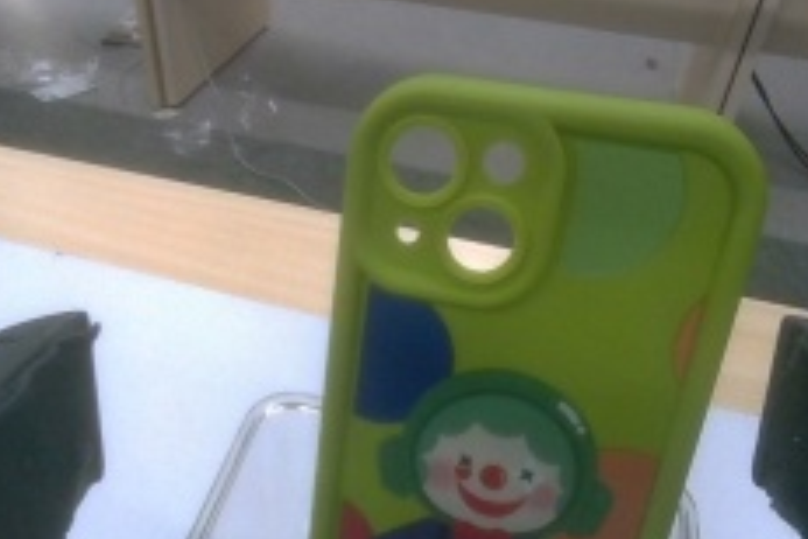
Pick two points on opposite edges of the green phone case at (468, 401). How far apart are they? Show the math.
Real span ≈ 7.6 cm
Endpoints: (325, 381), (696, 434)
Apparent span = √((696 − 325)² + (434 − 381)²) = 375 px
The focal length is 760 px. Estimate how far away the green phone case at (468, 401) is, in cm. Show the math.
Depth = focal length × real span ÷ apparent span = 760 × 7.6 ÷ 375 = 15.4 cm
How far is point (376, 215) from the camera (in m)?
0.149
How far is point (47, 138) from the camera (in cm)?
170.4
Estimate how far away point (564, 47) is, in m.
2.192
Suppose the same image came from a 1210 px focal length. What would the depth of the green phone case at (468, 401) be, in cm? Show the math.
Depth = focal length × real span ÷ apparent span = 1210 × 7.6 ÷ 375 = 24.5 cm
